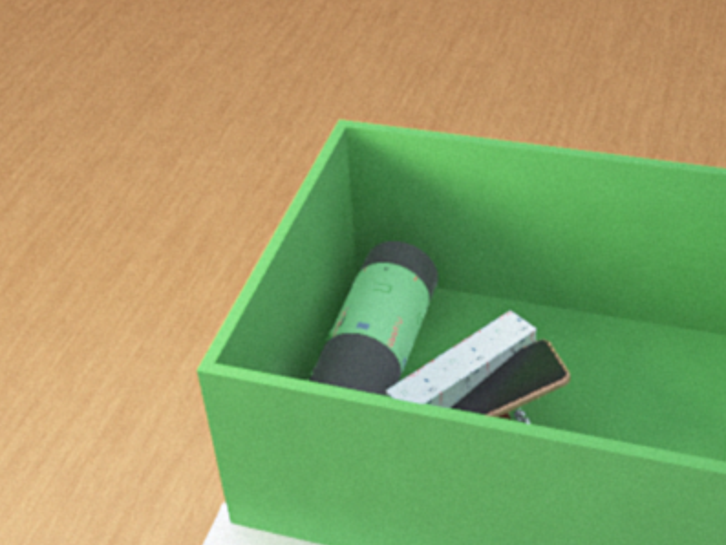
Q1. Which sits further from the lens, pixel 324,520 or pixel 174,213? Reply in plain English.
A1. Pixel 174,213 is deeper.

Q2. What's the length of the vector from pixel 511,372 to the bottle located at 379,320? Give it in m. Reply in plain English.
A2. Around 0.15 metres.

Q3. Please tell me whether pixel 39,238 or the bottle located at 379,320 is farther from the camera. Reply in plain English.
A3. That's pixel 39,238.

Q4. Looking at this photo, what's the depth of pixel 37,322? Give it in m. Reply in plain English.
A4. 2.61 metres or so.

